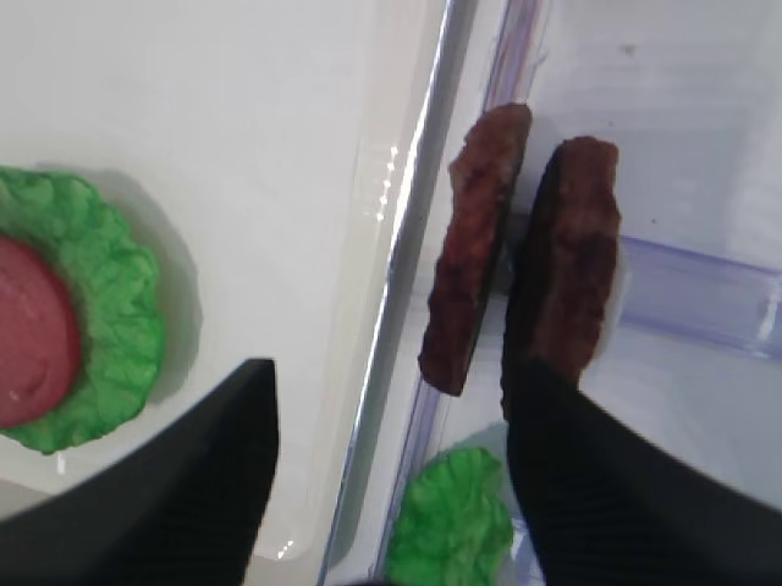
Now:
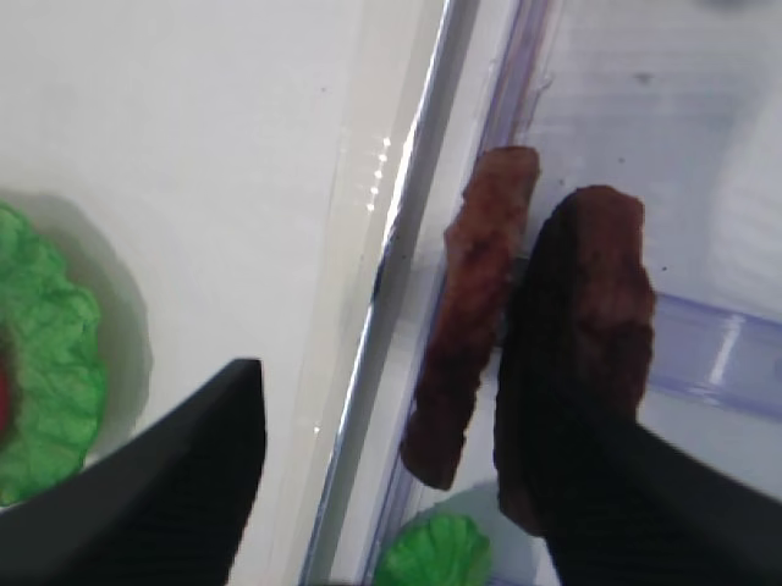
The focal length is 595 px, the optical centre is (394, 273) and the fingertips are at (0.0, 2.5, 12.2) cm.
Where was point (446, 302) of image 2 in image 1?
[452, 222]
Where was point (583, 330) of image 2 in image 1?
[559, 243]
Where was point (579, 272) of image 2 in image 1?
[560, 202]
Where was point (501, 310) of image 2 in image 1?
[498, 234]
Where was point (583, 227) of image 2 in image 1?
[565, 166]
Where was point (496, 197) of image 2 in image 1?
[491, 137]
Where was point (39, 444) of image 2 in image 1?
[106, 389]
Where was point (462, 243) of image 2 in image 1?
[463, 172]
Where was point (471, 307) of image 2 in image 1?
[471, 223]
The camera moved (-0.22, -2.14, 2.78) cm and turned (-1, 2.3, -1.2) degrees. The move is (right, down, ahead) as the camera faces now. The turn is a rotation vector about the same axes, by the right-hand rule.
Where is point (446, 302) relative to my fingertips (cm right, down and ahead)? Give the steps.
Match in image 1: (452, 222)
Lens distortion: small
Without the rotation = (452, 222) rotated by (1, -2.3, 1.2) degrees = (429, 213)
Disparity in y = 213 - 302 = -89 px
Pixels from centre = 213 - 273 = -60 px
Depth = (focal length * move down - pixels from centre * move ahead) / disparity = (595 * (-2.14) - (-60) * 2.78) / (-89) = (-1273.3 - (-166.8)) / (-89) = -1106.5 / (-89) = 12.4 cm
Right of the camera = (x - centre x) * depth / focal length = (446 - 394) * 12.4 / 595 = 1.1 cm
Down from the camera = (y - centre y) * depth / focal length = (302 - 273) * 12.4 / 595 = 0.6 cm
Offset = (right, down, depth) - fingertips = (1.1, 0.6, 12.4) - (0.0, 2.5, 12.2) = (1.1, -1.9, 0.2) cm
Is that point where the fingertips would close? maybe
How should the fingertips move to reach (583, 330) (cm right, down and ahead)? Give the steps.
Match in image 1: (559, 243)
Lens distortion: small
Without the rotation = (559, 243) rotated by (1, -2.3, 1.2) degrees = (534, 236)
Disparity in y = 236 - 330 = -94 px
Pixels from centre = 236 - 273 = -37 px
Depth = (focal length * move down - pixels from centre * move ahead) / disparity = (595 * (-2.14) - (-37) * 2.78) / (-94) = (-1273.3 - (-102.86)) / (-94) = -1170.44 / (-94) = 12.5 cm
Right of the camera = (x - centre x) * depth / focal length = (583 - 394) * 12.5 / 595 = 4.0 cm
Down from the camera = (y - centre y) * depth / focal length = (330 - 273) * 12.5 / 595 = 1.2 cm
Offset = (right, down, depth) - fingertips = (4.0, 1.2, 12.5) - (0.0, 2.5, 12.2) = (4.0, -1.3, 0.3) cm
Is that point where the fingertips would close? maybe
